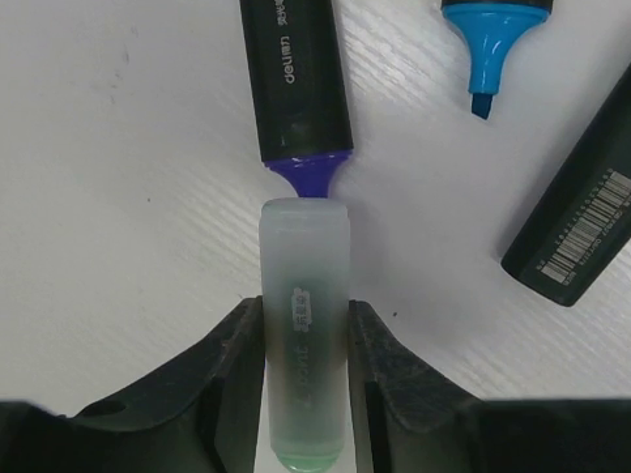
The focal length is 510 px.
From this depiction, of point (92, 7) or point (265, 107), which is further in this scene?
point (92, 7)

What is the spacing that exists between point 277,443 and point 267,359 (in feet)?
0.08

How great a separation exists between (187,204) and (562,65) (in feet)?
0.40

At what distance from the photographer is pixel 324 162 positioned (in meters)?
0.15

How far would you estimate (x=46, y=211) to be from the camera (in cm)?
18.6

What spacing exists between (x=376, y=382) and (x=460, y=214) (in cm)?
8.2

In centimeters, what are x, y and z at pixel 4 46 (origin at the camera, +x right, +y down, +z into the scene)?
(-10.6, -6.5, 17.7)

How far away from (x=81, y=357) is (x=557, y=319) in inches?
6.69

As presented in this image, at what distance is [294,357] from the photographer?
0.14m

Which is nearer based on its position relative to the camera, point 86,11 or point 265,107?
point 265,107

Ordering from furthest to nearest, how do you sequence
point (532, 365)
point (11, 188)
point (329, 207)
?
1. point (11, 188)
2. point (532, 365)
3. point (329, 207)

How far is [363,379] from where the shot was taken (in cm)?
8.9

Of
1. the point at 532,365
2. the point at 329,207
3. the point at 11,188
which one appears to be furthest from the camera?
the point at 11,188

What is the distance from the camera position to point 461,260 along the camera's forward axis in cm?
15.5

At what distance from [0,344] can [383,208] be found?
16.2 cm

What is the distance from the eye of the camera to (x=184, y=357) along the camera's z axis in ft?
0.33

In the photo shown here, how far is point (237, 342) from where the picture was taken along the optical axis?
107mm

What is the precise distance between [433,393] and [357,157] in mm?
92

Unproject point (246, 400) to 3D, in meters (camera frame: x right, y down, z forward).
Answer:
(-0.015, 0.035, 0.107)

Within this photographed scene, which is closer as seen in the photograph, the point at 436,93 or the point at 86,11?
the point at 436,93

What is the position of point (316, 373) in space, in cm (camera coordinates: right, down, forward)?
(0.0, 3.7, 13.8)

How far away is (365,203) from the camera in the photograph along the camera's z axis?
0.519 ft

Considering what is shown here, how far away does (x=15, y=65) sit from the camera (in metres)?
0.18
